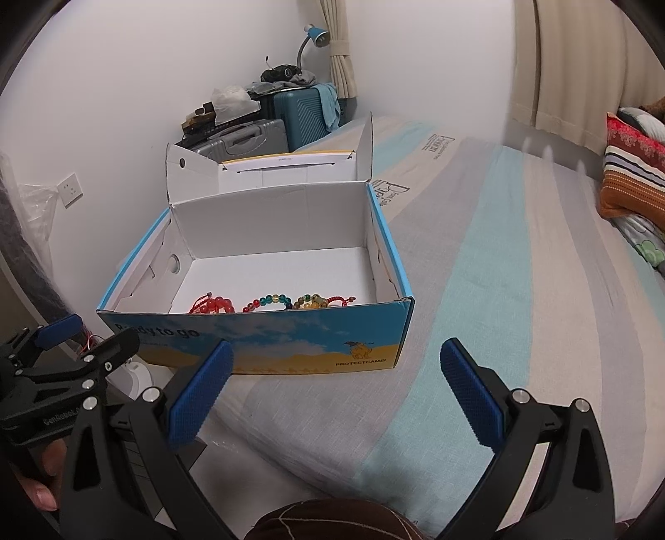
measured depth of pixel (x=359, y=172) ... 51.7 centimeters
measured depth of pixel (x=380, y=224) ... 28.2 centimeters
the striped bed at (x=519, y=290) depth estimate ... 33.8 centimeters
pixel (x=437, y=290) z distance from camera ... 35.2 centimeters
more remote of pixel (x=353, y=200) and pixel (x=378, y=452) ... pixel (x=353, y=200)
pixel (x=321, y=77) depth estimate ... 110.0 centimeters
